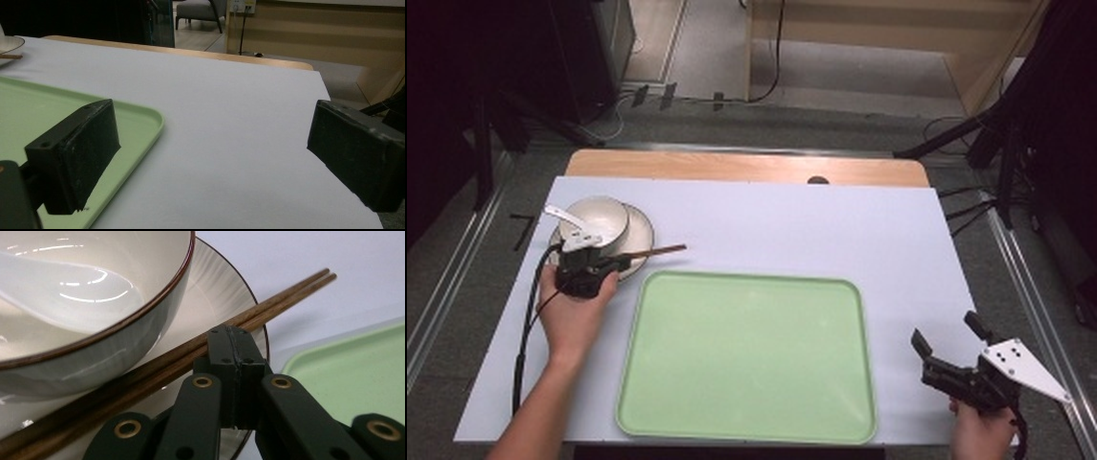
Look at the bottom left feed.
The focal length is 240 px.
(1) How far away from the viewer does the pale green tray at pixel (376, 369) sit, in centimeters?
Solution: 15.7 centimeters
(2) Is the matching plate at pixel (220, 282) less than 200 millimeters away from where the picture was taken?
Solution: yep
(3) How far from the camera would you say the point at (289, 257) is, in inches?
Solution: 8.2 inches
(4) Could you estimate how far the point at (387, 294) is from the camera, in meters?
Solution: 0.205 meters
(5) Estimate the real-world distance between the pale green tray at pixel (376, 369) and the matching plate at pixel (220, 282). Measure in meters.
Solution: 0.120 meters
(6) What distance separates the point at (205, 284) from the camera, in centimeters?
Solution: 15.4 centimeters
